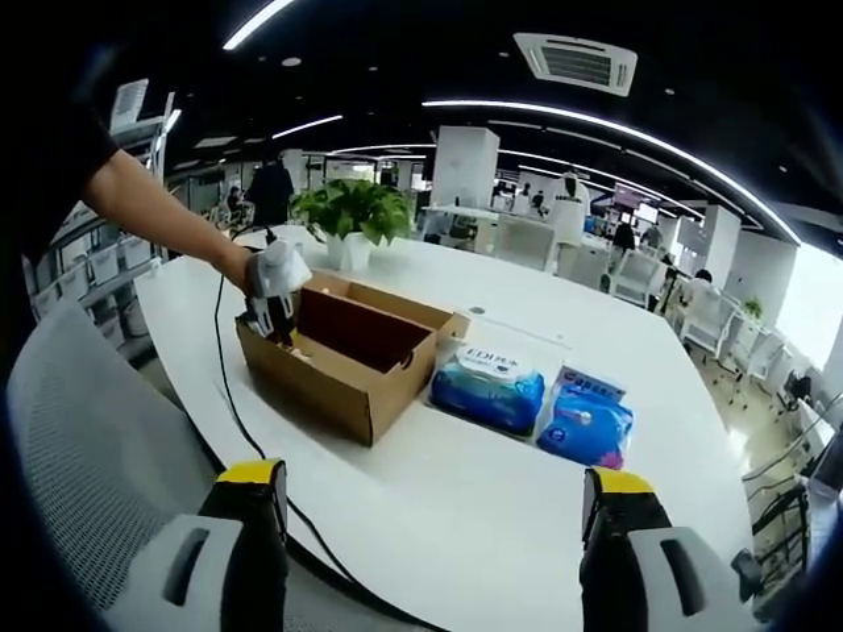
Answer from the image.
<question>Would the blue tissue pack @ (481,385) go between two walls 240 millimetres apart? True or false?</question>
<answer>True.</answer>
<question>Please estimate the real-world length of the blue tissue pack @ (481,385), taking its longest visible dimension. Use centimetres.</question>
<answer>14.2</answer>
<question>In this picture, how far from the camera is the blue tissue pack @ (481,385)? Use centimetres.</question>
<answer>35.1</answer>
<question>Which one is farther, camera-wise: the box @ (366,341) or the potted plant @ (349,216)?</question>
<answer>potted plant</answer>
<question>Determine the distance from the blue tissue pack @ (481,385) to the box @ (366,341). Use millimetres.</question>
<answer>202</answer>
